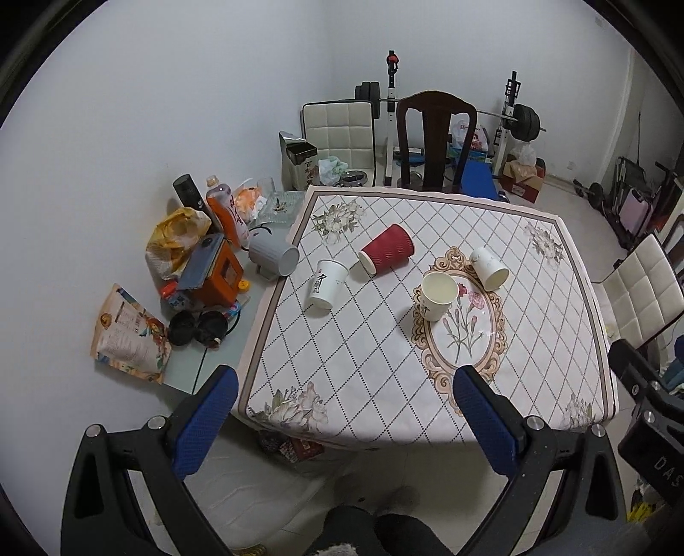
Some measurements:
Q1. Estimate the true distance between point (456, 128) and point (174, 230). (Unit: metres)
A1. 2.113

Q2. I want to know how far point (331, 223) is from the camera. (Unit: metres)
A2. 0.703

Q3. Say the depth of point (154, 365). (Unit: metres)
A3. 0.453

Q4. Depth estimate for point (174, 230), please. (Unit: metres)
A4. 0.503

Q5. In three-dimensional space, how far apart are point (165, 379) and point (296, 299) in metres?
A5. 0.377

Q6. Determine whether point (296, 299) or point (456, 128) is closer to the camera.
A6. point (296, 299)

